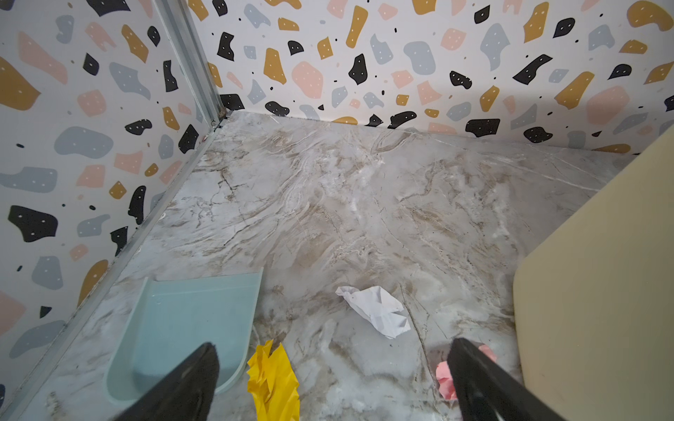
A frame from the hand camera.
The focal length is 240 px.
Input: If a robot asked for the item further left, in the camera's view, chose wrongly, which did it take, the white scrap at column 376, row 309 or the pale teal dustpan?
Output: The white scrap
Input: After a 180-degree roll of the camera about its lens axis, is the white scrap at column 376, row 309 pictured to the right or left of the pale teal dustpan?
Output: Left
Input: If you swept your eyes down from the top edge of the picture, which of the white scrap at column 376, row 309 or the yellow scrap at column 273, row 379 would you come to first?
Output: The white scrap
